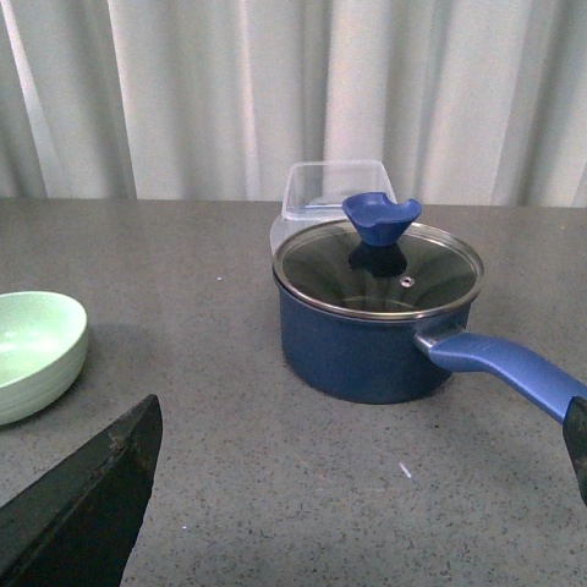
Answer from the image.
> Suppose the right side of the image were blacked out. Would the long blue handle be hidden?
yes
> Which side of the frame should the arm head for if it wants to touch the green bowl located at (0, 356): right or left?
left
